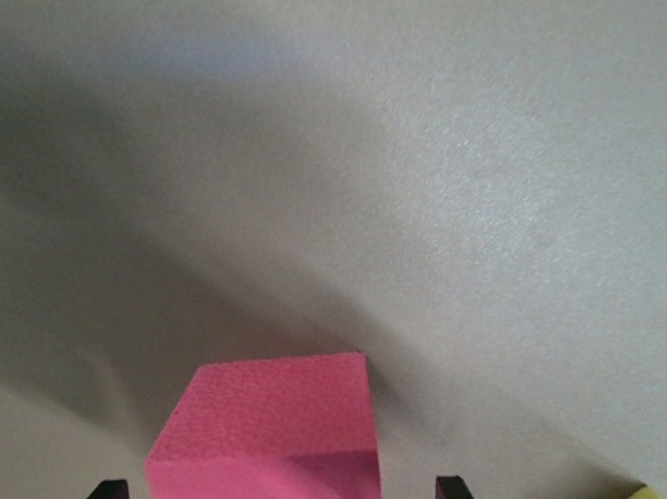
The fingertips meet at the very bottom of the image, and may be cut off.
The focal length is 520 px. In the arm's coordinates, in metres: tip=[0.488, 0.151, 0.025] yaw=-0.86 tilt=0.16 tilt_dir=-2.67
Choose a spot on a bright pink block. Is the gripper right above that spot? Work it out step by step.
Bright pink block: pixel (263, 462)
Going straight down, the gripper lands at: (284, 484)
Error right in the picture ≈ -0.001 m
Error up in the picture ≈ 0.029 m
Picture right, in the arm's axes = (cos(yaw), sin(yaw)) = (cos(-0.86), sin(-0.86)) = (0.652, -0.758)
Picture up, in the arm's axes = (-sin(yaw), cos(yaw)) = (0.758, 0.652)
Move = error right × picture right + error up × picture up = -0.001 × (0.652, -0.758) + 0.029 × (0.758, 0.652) = (0.021, 0.020) m
New position = tip + move = (0.488, 0.151) + (0.021, 0.020) = (0.509, 0.171) m
Length of the move = √(0.021² + 0.020²) = 0.029 m
Lined up (within 0.02 m)? 0.029 ≥ 0.02, so no
